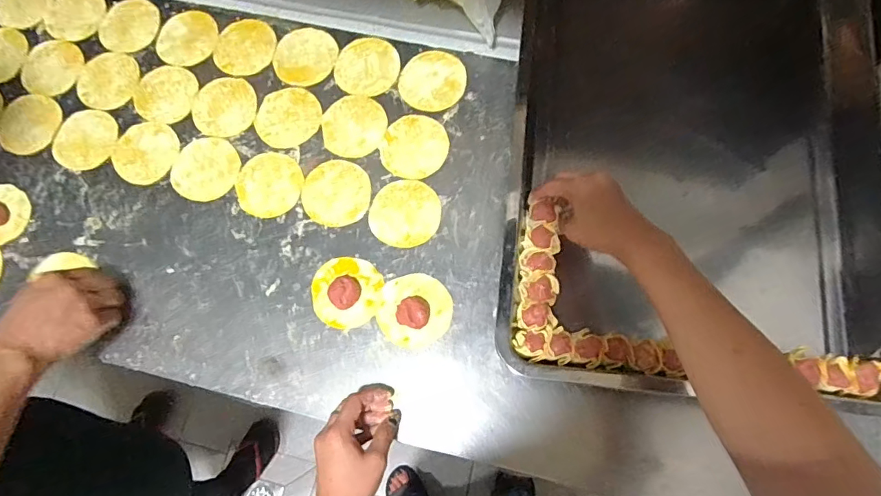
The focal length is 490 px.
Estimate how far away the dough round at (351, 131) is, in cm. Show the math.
Opposite edges: (321, 124), (388, 124)
Physical size ≈ 8.3 cm
Apparent size = 388 − 321 = 67 px
Distance from the camera = focal length × physical size ÷ apparent size = 490 × 8.3 ÷ 67 = 60.7 cm
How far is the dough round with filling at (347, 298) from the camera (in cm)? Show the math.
Opposite edges: (346, 256), (346, 331)
Physical size ≈ 8.5 cm
Apparent size = 331 − 256 = 75 px
Distance from the camera = focal length × physical size ÷ apparent size = 490 × 8.5 ÷ 75 = 55.5 cm
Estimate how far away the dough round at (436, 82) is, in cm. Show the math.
Opposite edges: (397, 82), (467, 82)
Physical size ≈ 8.9 cm
Apparent size = 467 − 397 = 70 px
Distance from the camera = focal length × physical size ÷ apparent size = 490 × 8.9 ÷ 70 = 62.3 cm
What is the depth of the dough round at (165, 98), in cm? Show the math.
Opposite edges: (133, 95), (195, 95)
Physical size ≈ 8.1 cm
Apparent size = 195 − 133 = 62 px
Distance from the camera = focal length × physical size ÷ apparent size = 490 × 8.1 ÷ 62 = 64.0 cm
